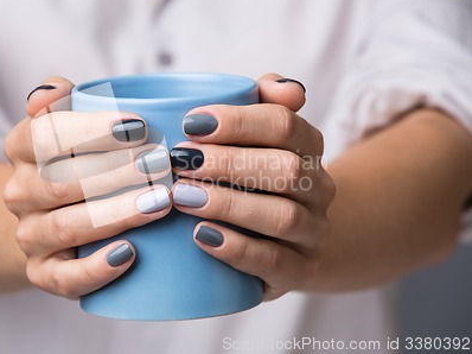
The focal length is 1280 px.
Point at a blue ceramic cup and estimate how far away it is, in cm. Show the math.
Pixel: (171, 235)
Edge pixels: (161, 74), (173, 318)
Span in pixels = √((173 − 161)² + (318 − 74)²) = 244 px
Actual span ≈ 10.5 cm
Distance = focal length × actual span / span in pixels = 1280 × 10.5 / 244 = 55.1 cm
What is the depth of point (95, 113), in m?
0.543
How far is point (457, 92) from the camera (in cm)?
77.3
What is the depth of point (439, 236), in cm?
76.0
